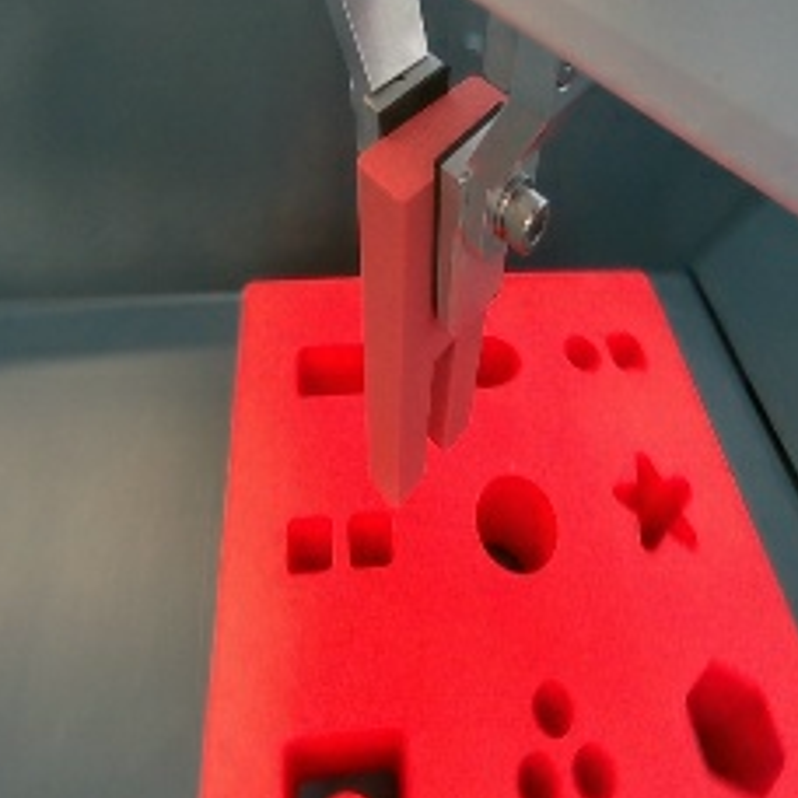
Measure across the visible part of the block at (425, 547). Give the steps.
Real span ≈ 22.8 cm
Opposite edges: (222, 547), (761, 547)
Span in the image = 761 - 222 = 539 px
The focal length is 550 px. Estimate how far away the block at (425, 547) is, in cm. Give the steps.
Depth = focal length × real span / span in the image = 550 × 22.8 / 539 = 23.3 cm
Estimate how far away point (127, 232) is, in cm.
32.4
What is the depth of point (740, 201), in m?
0.378
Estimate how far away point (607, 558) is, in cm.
22.8
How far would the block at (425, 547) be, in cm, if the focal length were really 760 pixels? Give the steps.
Depth = focal length × real span / span in the image = 760 × 22.8 / 539 = 32.1 cm
